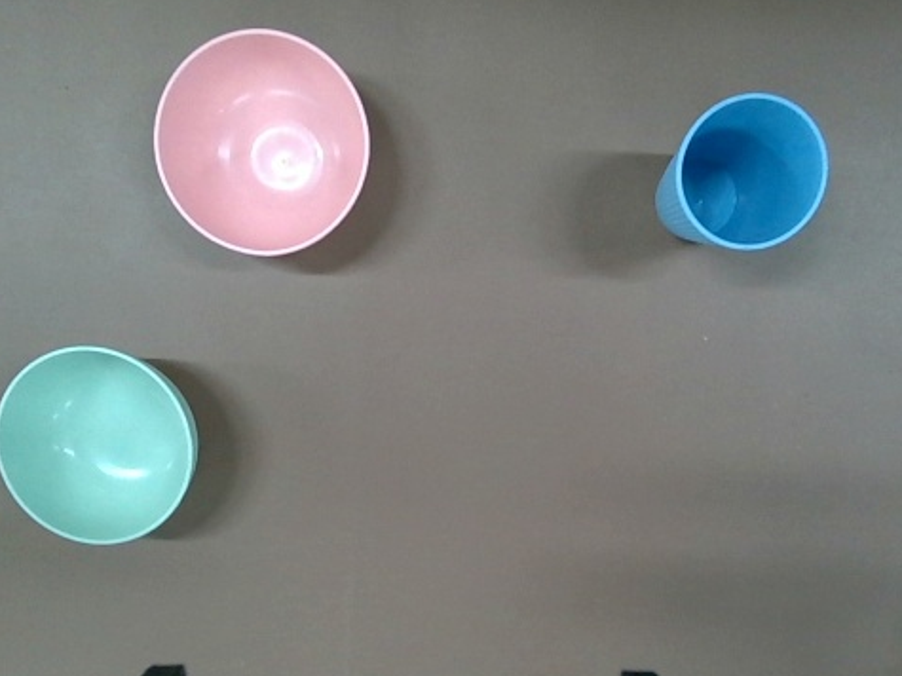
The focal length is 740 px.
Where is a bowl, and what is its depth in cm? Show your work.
Location: (261, 126)
Opposite edges: (182, 62), (340, 221)
Size in pixels = sqrt((340 - 182)^2 + (221 - 62)^2) = 224 px
True size ≈ 13.5 cm
Distance from the camera = focal length * true size / size in pixels = 740 * 13.5 / 224 = 44.6 cm
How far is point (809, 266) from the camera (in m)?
0.511
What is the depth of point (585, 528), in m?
0.545
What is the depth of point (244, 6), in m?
0.494
